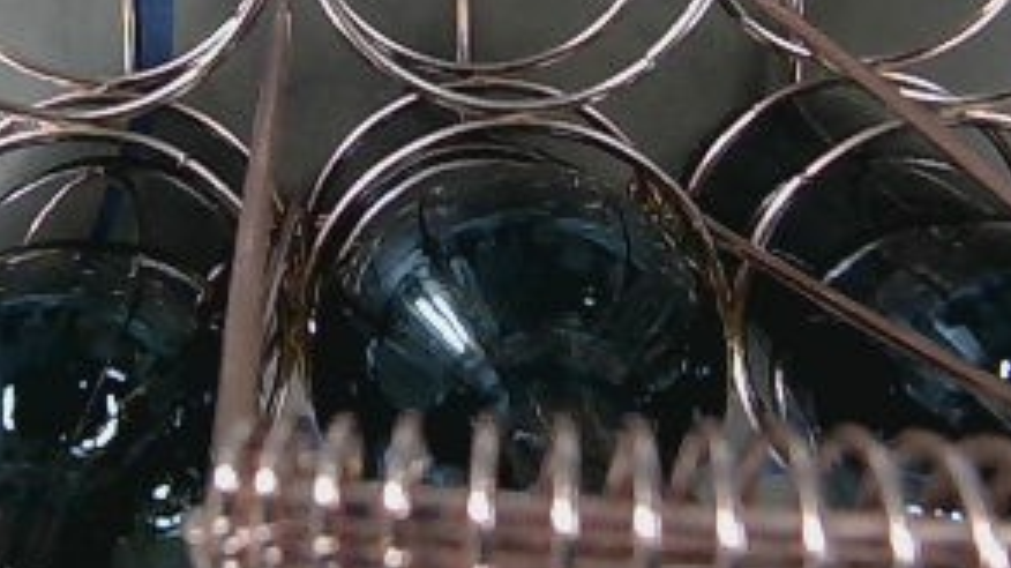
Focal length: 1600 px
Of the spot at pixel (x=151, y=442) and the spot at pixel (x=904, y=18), the spot at pixel (x=151, y=442) is higher.
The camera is 0.42 m above the work surface.
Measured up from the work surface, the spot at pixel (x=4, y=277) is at 0.16 m.
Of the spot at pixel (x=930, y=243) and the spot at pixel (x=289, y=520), the spot at pixel (x=930, y=243) is lower.
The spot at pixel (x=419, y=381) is 0.17 m above the work surface.
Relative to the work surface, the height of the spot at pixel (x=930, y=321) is 0.16 m.
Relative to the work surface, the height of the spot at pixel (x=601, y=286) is 0.17 m.
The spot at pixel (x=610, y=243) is 0.16 m above the work surface.
